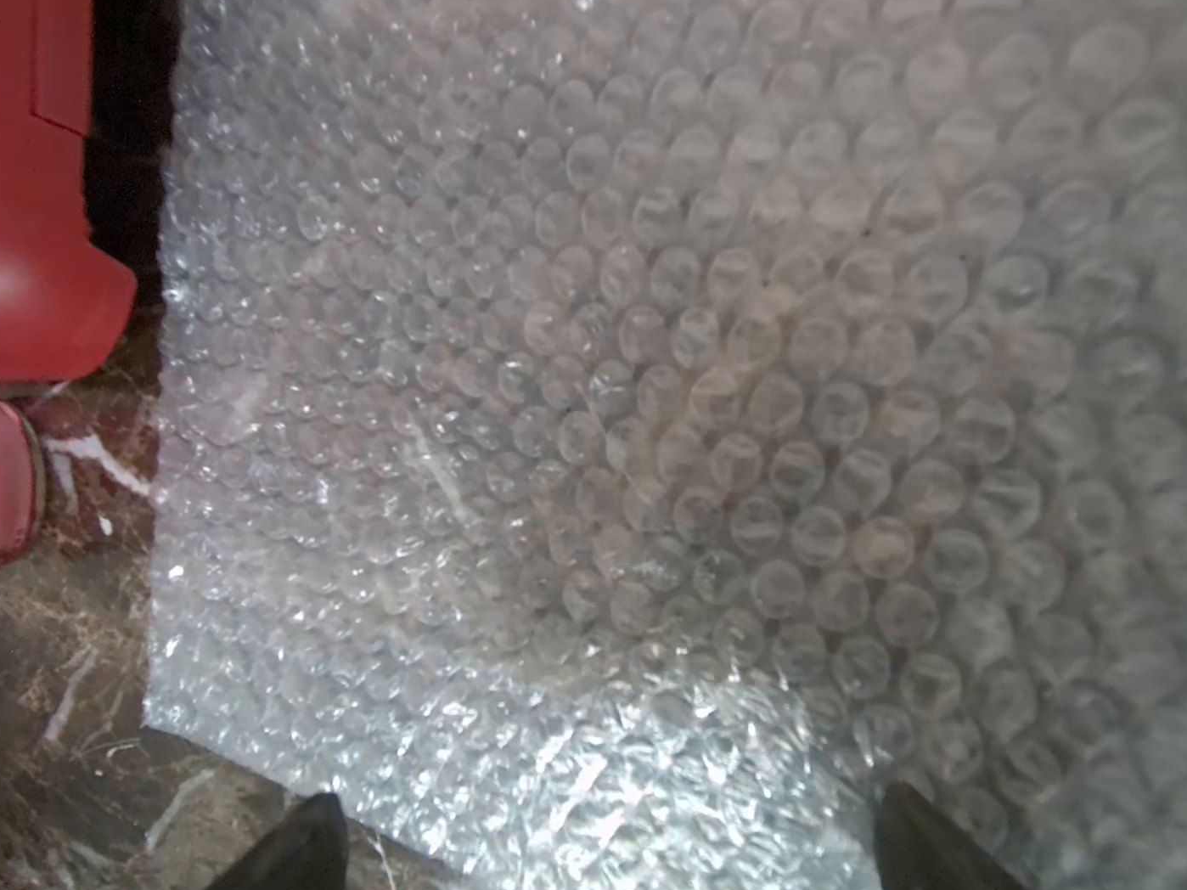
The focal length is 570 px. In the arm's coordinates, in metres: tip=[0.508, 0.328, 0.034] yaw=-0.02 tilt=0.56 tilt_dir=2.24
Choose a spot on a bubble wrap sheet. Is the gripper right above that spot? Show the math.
Bubble wrap sheet: pixel (796, 398)
Where the gripper would land: (641, 776)
Offset right in the image ≈ 0.027 m
Offset up in the image ≈ 0.066 m
Image right, in the arm's axes = (cos(yaw), sin(yaw)) = (cos(-0.02), sin(-0.02)) = (1.000, -0.020)
Image up, in the arm's axes = (-sin(yaw), cos(yaw)) = (0.020, 1.000)
Move = offset right · image right + offset up · image up = 0.027 · (1.000, -0.020) + 0.066 · (0.020, 1.000) = (0.028, 0.065) m
New position = tip + move = (0.508, 0.328) + (0.028, 0.065) = (0.536, 0.393) m
Length of the move = √(0.028² + 0.065²) = 0.071 m
Lined up (within 0.02 m)? 0.071 ≥ 0.02, so no
